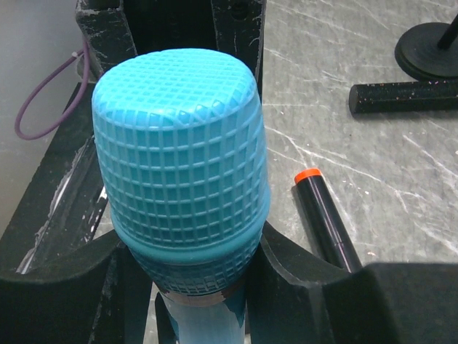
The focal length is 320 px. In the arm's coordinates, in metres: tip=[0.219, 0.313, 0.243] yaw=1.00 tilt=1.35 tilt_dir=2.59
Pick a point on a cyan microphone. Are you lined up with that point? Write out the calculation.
Cyan microphone: at (180, 129)
Spot straight below the gripper: (198, 212)
Error right in the picture ≈ 0.009 m (as if seen from straight overhead; perspective puts the point's pixel left of the landing spot)
Error up in the picture ≈ -0.017 m (as if seen from straight overhead; perspective puts the point's pixel above the landing spot)
Picture right, in the arm's axes = (cos(yaw), sin(yaw)) = (cos(1.00), sin(1.00)) = (0.540, 0.841)
Picture up, in the arm's axes = (-sin(yaw), cos(yaw)) = (-0.841, 0.540)
Move = error right * picture right + error up * picture up = 0.009 * (0.540, 0.841) + (-0.017) * (-0.841, 0.540) = (0.019, -0.002) m
New position = tip + move = (0.219, 0.313) + (0.019, -0.002) = (0.238, 0.311) m
Length of the move = sqrt(0.019^2 + (-0.002)^2) = 0.019 m
Lined up (within 0.02 m)? 0.019 < 0.02, so yes
